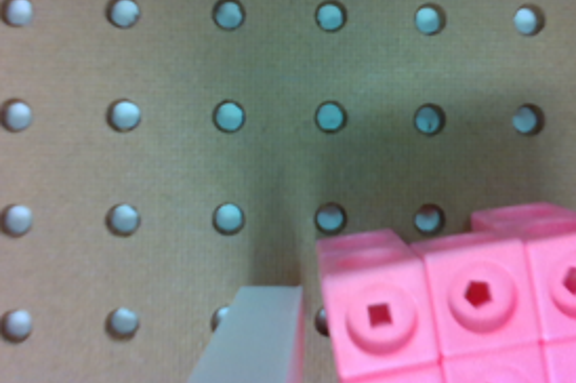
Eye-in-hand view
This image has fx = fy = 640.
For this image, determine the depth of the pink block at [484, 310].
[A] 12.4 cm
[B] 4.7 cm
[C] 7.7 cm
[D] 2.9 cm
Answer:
A
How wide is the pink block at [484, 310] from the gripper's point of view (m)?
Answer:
0.019 m
